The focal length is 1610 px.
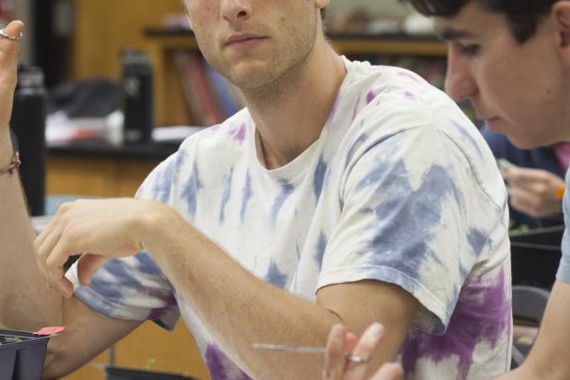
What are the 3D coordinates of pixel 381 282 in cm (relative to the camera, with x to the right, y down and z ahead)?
(12, 11, 198)

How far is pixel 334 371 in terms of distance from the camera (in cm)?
164

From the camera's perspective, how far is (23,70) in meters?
4.13

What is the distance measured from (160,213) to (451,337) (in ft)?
1.49

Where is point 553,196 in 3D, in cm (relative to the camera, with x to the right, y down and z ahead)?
(59, 1, 354)

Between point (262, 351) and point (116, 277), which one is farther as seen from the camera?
point (116, 277)

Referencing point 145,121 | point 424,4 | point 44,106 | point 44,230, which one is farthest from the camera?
point 145,121

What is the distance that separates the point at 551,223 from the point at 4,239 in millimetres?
1587

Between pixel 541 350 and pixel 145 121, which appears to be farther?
pixel 145 121

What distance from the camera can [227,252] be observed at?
2.19 m

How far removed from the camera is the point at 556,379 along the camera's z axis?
1.88 m

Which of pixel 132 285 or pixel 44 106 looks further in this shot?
pixel 44 106

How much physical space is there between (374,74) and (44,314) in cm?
62

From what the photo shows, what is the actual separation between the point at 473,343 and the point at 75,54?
640 centimetres

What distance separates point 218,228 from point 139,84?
298cm

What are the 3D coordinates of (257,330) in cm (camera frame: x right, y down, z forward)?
(-3, 17, 195)

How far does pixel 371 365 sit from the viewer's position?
6.44 ft

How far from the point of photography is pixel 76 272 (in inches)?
81.4

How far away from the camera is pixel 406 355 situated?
7.01 ft

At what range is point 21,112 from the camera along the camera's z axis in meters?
3.86

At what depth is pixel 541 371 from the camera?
1.89 metres

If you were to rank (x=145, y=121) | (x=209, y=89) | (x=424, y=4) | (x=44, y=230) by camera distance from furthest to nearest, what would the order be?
(x=209, y=89), (x=145, y=121), (x=44, y=230), (x=424, y=4)

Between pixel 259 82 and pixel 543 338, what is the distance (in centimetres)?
52
